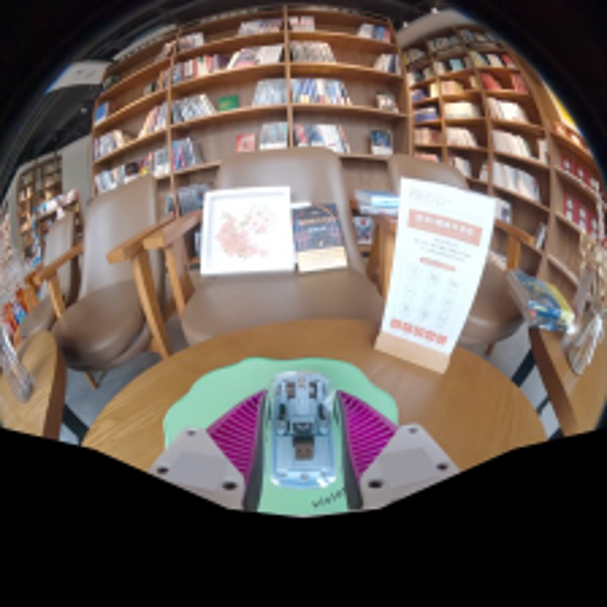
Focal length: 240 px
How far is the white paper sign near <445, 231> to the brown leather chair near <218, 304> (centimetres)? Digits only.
53.3

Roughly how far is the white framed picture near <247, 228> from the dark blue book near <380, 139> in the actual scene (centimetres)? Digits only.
147.1

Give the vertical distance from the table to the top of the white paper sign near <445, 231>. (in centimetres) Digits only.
21.1

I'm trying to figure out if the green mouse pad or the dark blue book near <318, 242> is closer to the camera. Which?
green mouse pad

